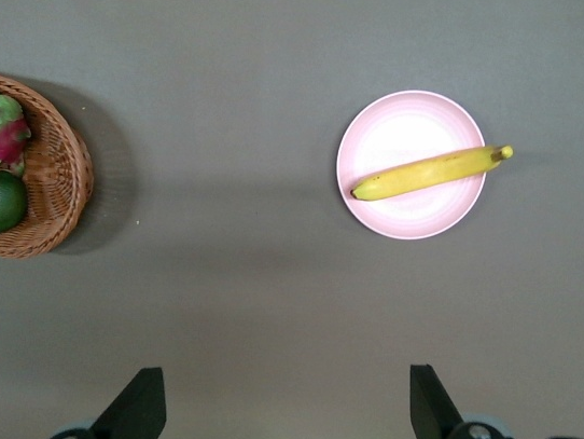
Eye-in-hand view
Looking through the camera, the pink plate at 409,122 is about 550 mm away.
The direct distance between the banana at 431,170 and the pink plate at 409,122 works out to 74 mm.
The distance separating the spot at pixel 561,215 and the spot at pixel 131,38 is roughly 643 mm.
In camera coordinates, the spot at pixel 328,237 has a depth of 607 mm.
